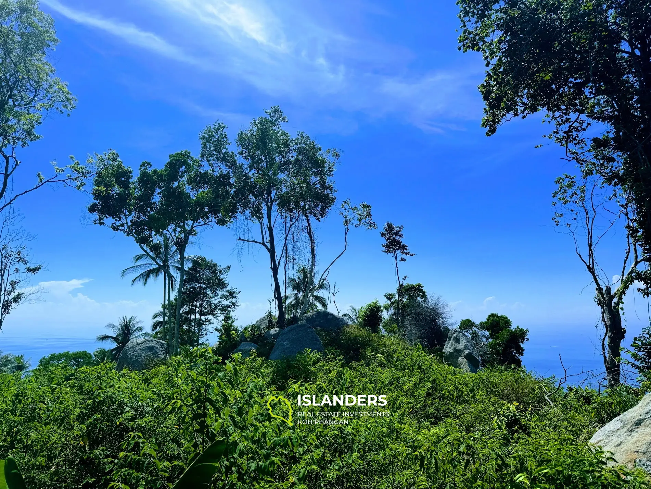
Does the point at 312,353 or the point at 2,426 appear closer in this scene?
the point at 2,426

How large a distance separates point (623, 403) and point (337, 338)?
9.78m

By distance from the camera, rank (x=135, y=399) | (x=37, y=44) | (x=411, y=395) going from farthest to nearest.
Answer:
(x=37, y=44) → (x=411, y=395) → (x=135, y=399)

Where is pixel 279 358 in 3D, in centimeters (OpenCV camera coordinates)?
(-148, 369, 1198)

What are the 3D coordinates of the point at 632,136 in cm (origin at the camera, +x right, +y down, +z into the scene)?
(621, -218, 751)

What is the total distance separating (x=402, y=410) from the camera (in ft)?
16.2

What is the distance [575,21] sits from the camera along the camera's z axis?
292 inches

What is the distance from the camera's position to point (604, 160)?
8.96m

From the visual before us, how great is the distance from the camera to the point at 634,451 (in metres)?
3.63

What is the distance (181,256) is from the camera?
1681 cm

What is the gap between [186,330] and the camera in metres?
22.5

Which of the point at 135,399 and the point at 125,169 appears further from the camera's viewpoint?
the point at 125,169

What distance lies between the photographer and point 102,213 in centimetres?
1598

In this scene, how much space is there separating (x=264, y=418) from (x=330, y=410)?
1047 millimetres

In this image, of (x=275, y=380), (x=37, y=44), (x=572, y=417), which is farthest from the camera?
(x=37, y=44)

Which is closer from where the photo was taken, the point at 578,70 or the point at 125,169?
the point at 578,70

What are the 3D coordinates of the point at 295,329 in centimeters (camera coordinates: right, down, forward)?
(-109, 306, 1340)

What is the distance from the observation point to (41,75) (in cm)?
1403

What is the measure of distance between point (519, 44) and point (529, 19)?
512mm

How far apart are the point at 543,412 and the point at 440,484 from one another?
12.5 ft

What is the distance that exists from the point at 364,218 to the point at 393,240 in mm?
2600

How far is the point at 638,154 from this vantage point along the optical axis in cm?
741

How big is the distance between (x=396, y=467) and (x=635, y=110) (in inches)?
356
